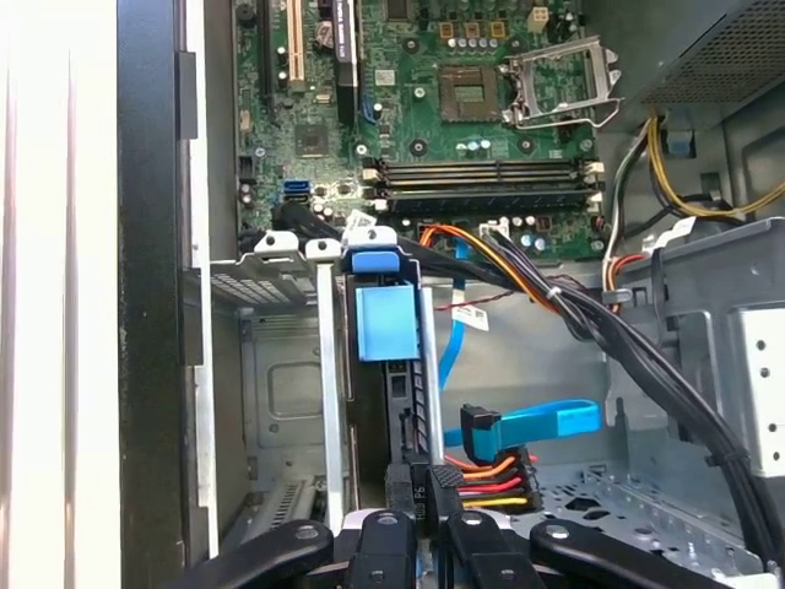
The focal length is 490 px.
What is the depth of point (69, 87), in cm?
15.3
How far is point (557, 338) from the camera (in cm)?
34.2
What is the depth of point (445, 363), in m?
0.262
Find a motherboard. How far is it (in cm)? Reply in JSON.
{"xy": [374, 119], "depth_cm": 32.6}
